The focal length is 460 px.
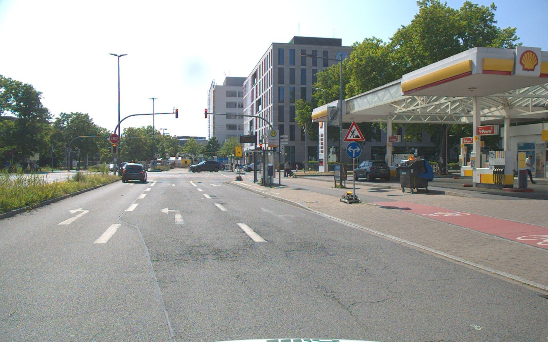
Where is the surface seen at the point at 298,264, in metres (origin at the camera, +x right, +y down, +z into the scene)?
(0.31, 1.45, 7.33)

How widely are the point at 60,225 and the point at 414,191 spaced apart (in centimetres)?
1614

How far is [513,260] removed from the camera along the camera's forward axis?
762cm

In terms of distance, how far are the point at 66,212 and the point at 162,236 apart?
6120mm

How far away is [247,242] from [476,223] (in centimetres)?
623

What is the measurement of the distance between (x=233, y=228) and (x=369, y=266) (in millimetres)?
4865

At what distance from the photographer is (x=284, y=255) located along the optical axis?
8.00m

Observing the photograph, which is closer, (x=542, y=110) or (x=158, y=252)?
(x=158, y=252)

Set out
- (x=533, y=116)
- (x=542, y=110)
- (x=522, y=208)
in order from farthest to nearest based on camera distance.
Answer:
(x=533, y=116) > (x=542, y=110) > (x=522, y=208)

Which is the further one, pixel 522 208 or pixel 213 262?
pixel 522 208

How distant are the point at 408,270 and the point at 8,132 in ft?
279

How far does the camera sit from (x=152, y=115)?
45083 mm

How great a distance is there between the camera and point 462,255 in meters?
8.15

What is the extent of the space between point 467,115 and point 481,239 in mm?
31807

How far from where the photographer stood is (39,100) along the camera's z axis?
256ft

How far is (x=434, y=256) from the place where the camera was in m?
8.14

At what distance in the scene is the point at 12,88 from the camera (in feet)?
250

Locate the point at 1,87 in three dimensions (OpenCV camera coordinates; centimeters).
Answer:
(-4494, -1255, 7469)

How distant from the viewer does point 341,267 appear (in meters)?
7.05

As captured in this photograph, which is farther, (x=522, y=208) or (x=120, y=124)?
(x=120, y=124)

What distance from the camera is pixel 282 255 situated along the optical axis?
8.04 meters

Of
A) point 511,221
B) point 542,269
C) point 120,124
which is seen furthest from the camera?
point 120,124

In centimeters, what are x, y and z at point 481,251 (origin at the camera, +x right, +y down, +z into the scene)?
(373, 146, 847)
